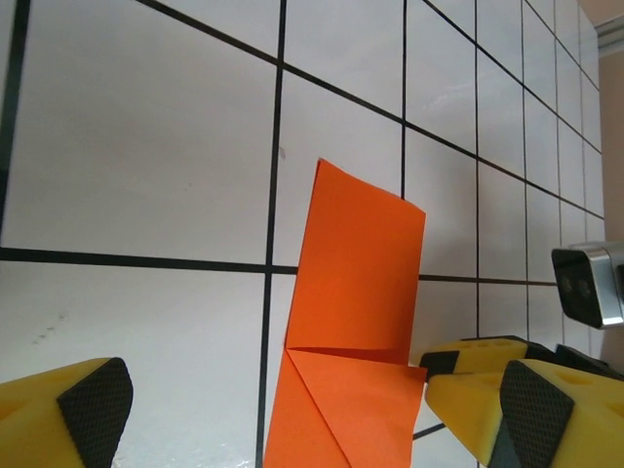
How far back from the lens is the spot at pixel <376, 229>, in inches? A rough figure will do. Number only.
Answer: 9
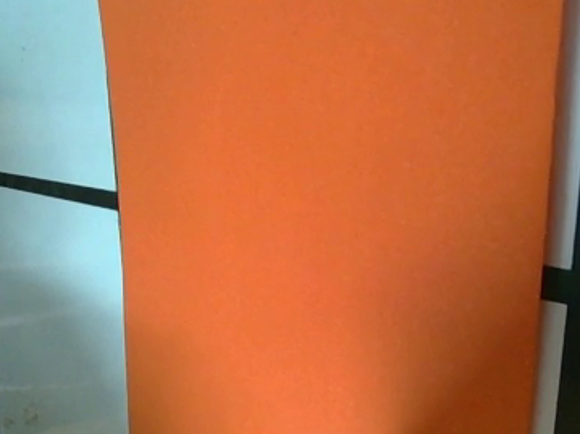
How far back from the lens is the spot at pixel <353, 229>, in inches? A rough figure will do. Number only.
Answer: 4
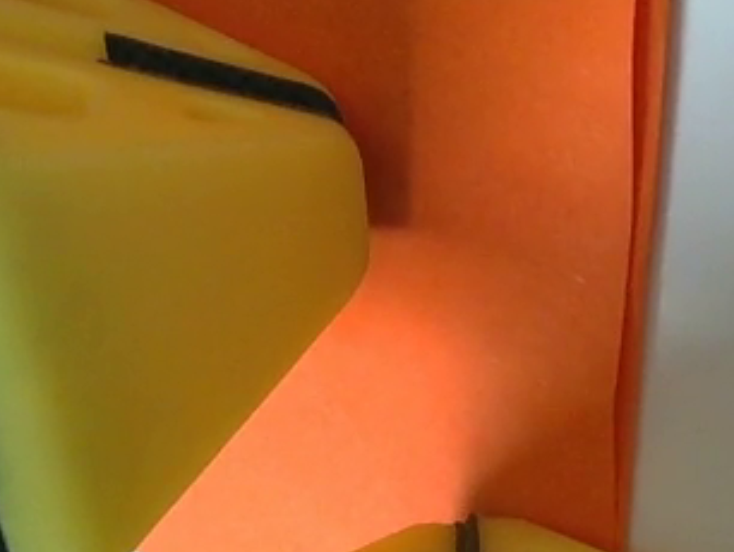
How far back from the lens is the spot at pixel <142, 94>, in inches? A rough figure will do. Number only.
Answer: 3
